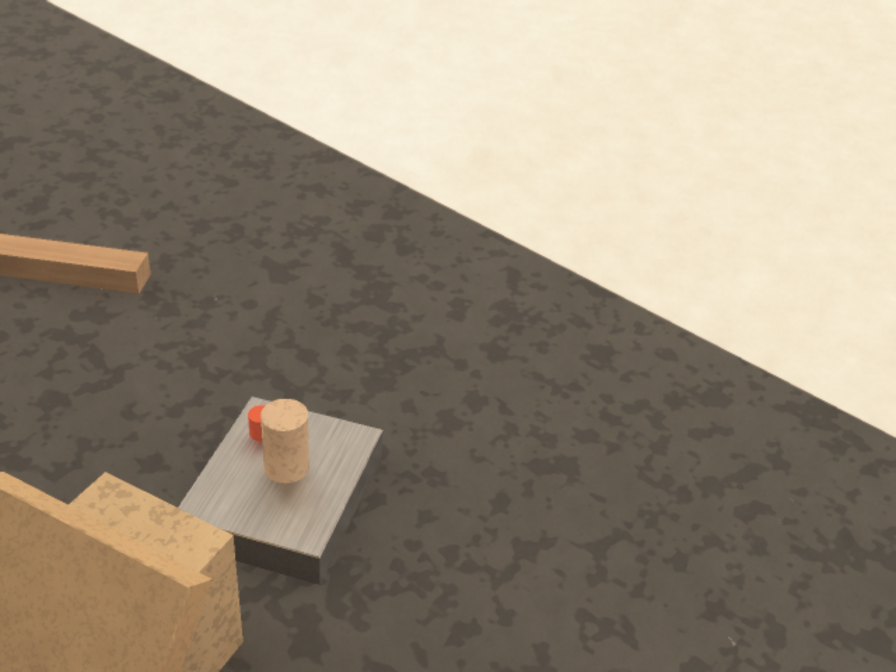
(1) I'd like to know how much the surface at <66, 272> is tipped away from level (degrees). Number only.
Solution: 90
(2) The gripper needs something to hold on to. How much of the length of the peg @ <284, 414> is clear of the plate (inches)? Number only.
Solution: 1.1
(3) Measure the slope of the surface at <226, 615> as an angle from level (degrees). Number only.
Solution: 90
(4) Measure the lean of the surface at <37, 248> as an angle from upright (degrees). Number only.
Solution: 90
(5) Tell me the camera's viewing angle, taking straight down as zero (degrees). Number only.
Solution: 51
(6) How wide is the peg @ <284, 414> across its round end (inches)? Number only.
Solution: 0.7
